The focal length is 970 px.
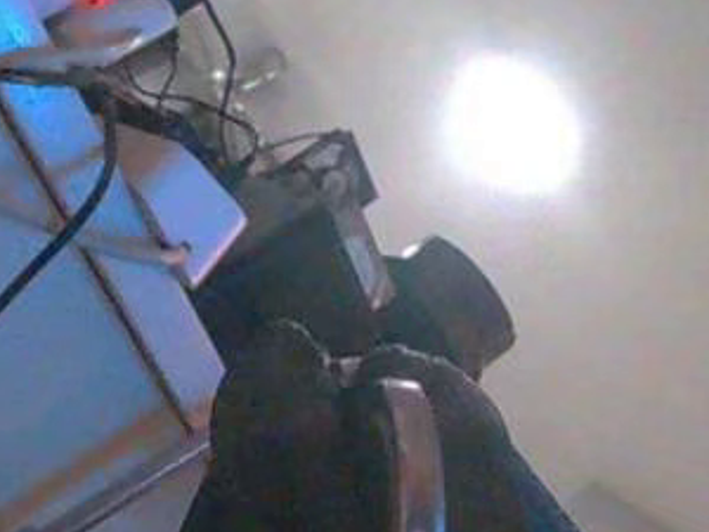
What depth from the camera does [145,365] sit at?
0.56 m

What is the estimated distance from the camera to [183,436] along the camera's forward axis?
0.57 meters

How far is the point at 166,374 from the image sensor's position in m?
0.56

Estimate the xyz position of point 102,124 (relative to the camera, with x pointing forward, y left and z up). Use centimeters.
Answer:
(49.4, 13.3, 7.3)

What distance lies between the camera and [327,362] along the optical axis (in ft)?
0.28

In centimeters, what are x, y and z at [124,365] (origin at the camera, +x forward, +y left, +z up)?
(54.9, 13.7, -6.0)

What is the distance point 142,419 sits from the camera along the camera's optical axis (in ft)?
1.86

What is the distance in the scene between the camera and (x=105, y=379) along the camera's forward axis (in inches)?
21.52

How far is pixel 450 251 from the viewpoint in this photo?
0.84m

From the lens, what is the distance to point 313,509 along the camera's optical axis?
0.216 feet

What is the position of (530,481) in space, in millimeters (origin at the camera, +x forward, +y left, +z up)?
(72, -13, -16)

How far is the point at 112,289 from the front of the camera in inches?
20.64

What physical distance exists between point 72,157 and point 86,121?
0.02 metres
